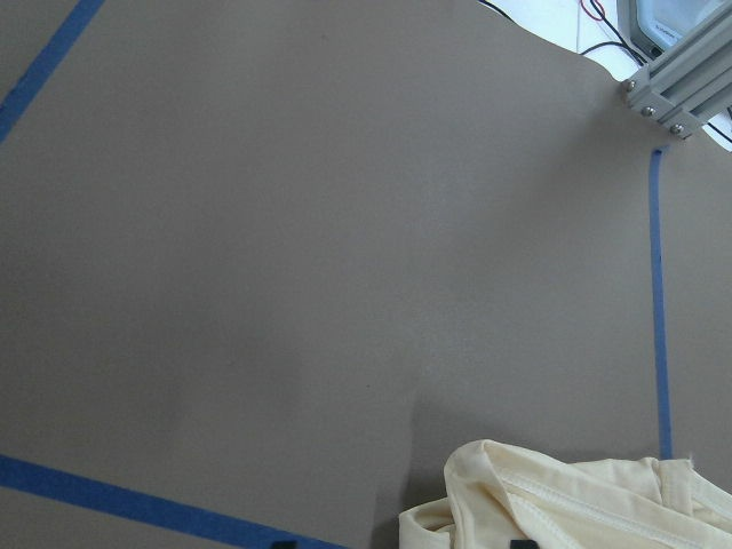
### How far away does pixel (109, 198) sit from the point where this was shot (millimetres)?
247

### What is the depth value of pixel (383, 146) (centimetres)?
32.5

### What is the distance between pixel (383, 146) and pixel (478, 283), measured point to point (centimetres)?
10.1

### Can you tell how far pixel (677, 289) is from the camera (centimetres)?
38.5

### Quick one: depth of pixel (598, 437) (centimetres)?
30.8

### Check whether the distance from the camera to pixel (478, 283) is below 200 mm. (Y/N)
N.

